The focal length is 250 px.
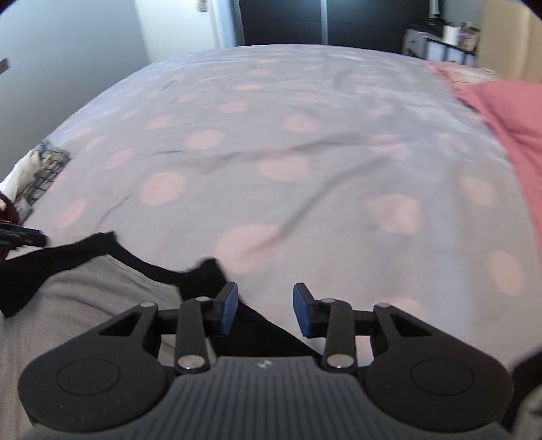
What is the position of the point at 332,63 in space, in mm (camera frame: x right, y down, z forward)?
(230, -583, 741)

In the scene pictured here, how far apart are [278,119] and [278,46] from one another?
3.007 ft

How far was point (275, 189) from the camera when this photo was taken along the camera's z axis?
12.67 inches

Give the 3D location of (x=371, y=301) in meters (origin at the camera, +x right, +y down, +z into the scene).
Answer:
(0.096, 0.067, 0.215)

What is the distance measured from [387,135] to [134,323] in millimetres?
450

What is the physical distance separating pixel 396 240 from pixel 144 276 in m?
0.278

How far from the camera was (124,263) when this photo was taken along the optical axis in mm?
260

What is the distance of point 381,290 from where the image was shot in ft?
0.724

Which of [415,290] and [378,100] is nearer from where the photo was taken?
[415,290]

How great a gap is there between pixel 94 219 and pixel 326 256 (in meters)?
0.330

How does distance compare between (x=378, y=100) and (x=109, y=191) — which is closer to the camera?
(x=109, y=191)

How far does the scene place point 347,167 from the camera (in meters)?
0.339

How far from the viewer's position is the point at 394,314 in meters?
0.081

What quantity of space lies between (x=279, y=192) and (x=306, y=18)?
82.46 inches

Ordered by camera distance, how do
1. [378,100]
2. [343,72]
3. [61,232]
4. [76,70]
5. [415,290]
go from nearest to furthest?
[415,290]
[61,232]
[378,100]
[343,72]
[76,70]

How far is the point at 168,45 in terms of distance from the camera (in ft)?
6.220

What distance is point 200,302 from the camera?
9.3 centimetres

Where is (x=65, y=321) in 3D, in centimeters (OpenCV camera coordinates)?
(-23.3, 10.7, 21.0)

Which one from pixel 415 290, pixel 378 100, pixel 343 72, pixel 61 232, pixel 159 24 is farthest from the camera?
pixel 159 24

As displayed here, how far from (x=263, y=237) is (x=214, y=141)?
0.757 feet

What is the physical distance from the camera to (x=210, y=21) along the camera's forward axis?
1.650 m

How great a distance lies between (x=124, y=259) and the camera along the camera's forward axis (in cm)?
26.5

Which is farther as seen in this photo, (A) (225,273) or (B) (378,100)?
(B) (378,100)
